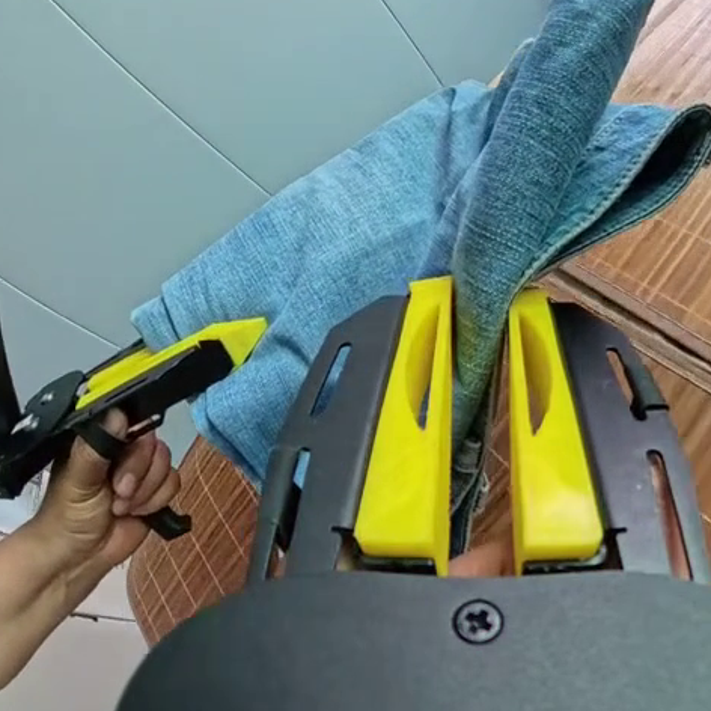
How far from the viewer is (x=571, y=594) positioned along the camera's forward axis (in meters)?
0.05

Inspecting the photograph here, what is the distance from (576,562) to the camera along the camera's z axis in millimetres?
58

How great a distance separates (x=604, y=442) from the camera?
0.07m

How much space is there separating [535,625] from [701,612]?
2.3 cm

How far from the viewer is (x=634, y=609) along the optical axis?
0.04 metres

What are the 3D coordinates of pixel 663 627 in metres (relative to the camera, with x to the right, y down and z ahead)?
(0.036, 0.038, 0.038)

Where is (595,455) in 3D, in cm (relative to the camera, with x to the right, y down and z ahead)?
(4.1, 1.9, 6.6)

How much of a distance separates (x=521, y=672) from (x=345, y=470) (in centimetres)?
4.5

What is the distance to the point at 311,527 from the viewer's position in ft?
0.23

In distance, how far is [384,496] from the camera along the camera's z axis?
0.237 ft

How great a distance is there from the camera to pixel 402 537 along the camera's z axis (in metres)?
0.07

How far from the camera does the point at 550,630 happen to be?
0.04m

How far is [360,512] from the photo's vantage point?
0.234ft

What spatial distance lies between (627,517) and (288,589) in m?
0.05

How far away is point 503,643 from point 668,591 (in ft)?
0.08

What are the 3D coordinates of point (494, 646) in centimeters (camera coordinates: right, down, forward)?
(1.5, 3.7, 4.5)
